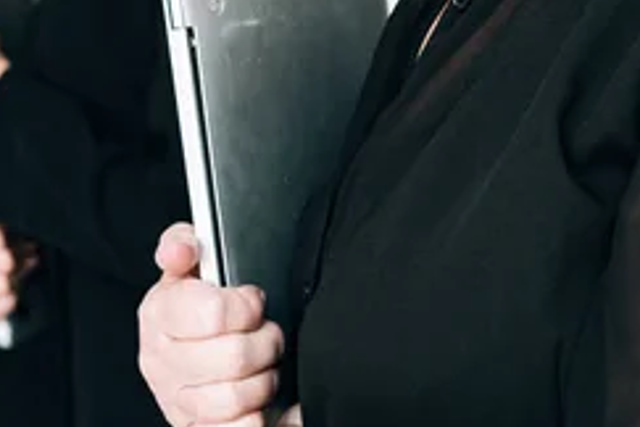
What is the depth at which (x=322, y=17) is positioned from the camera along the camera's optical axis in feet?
5.31

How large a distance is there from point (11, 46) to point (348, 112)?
1.03m

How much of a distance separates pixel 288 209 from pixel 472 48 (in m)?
0.36

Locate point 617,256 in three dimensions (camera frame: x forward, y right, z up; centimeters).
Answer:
(107, 15, -2)

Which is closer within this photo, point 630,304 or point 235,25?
point 630,304

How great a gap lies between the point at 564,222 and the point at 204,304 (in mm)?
393

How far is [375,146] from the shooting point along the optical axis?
130 centimetres

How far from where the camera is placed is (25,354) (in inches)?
103

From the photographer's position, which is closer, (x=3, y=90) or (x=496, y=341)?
(x=496, y=341)

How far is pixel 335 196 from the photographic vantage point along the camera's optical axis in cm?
135

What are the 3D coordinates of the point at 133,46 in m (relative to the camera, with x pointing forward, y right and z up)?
(2.17, -0.19, 0.17)

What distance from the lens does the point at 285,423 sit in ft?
4.70

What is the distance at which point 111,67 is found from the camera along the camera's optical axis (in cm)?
218

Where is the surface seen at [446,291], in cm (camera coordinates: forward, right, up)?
(116, 7, -4)

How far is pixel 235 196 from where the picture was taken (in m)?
1.52

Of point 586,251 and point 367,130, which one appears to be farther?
point 367,130

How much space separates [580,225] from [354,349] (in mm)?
183

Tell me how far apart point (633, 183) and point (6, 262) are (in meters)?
1.48

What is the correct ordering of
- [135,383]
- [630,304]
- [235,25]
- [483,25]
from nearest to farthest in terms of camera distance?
[630,304] → [483,25] → [235,25] → [135,383]

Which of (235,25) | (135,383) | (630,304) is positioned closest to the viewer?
(630,304)

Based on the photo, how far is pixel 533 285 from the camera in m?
1.13

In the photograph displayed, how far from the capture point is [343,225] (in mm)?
1299

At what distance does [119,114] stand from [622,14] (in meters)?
1.13
